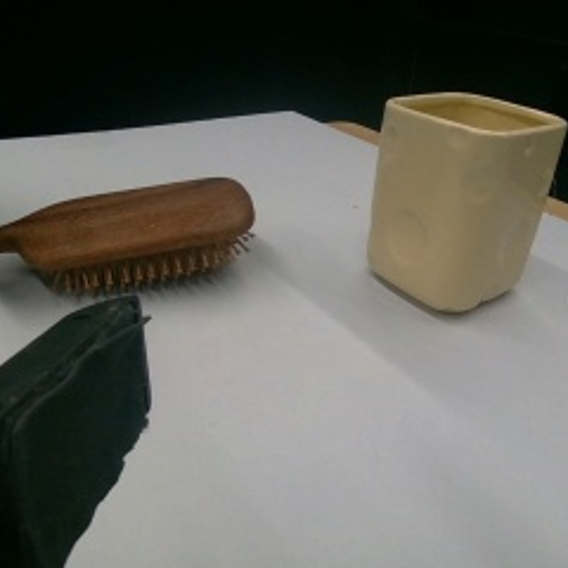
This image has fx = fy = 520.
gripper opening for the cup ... 4 in
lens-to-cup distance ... 10 in
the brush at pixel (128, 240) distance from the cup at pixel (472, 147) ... 7 in
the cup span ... 5 in
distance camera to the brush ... 11 in
